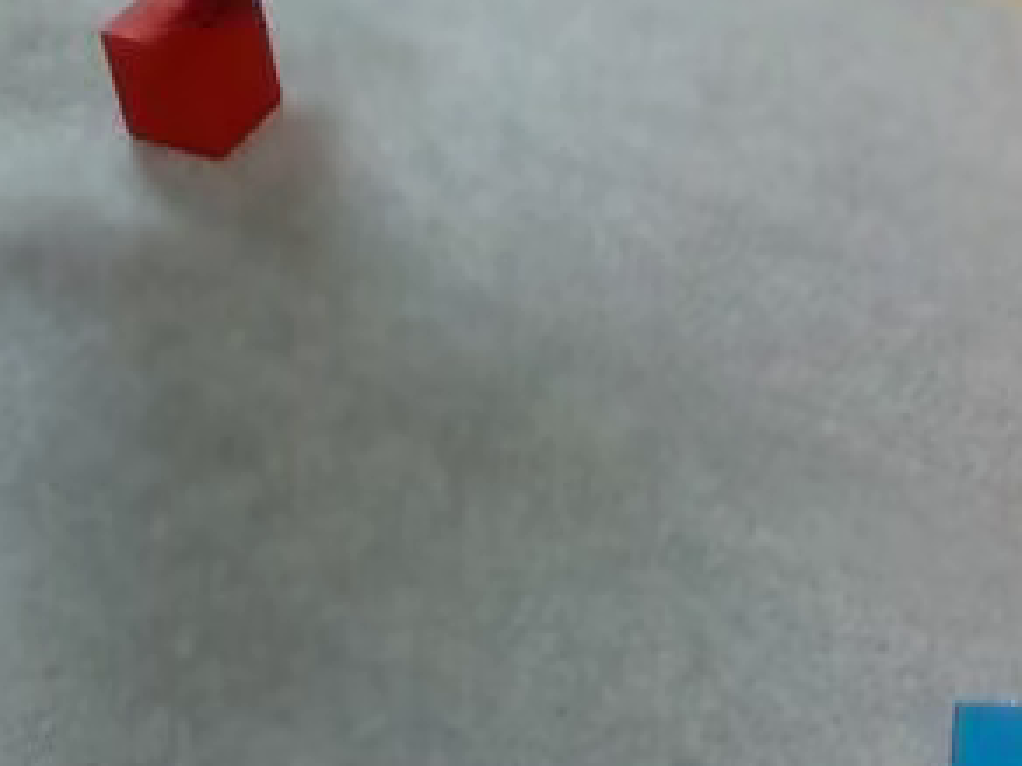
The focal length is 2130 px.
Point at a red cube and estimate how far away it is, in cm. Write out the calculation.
Location: (187, 47)
Endpoints: (118, 86), (271, 48)
Apparent size = √((271 − 118)² + (86 − 48)²) = 158 px
Physical size ≈ 5.2 cm
Depth = focal length × physical size ÷ apparent size = 2130 × 5.2 ÷ 158 = 70.1 cm
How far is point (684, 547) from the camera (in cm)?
57.0
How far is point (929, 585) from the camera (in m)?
0.551
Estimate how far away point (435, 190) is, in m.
0.688
